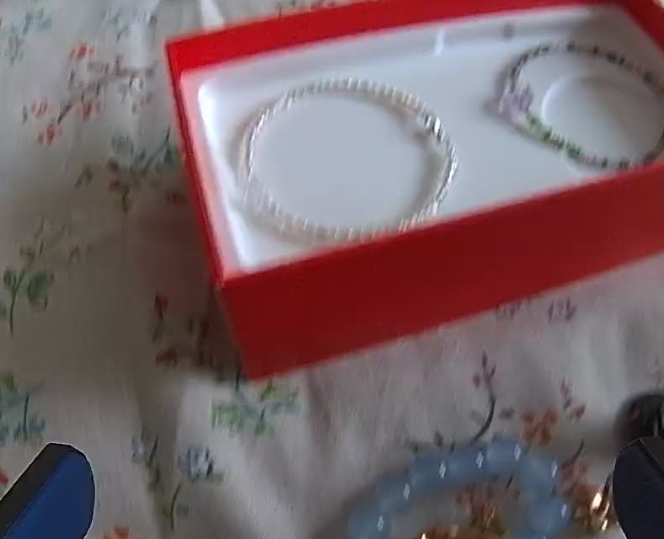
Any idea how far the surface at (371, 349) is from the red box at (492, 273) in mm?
Approximately 44 millimeters.
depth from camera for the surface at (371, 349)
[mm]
Approximately 187 millimeters.
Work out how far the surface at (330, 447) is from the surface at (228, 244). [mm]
Approximately 64 millimeters.
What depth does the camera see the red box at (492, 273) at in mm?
Approximately 169 millimeters.
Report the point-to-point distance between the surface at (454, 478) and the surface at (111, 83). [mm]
Approximately 200 millimeters.
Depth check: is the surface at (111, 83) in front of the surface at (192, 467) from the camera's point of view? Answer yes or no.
No.
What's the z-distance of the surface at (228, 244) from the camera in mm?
Approximately 159 millimeters.
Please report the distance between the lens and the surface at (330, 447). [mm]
Approximately 172 millimeters.
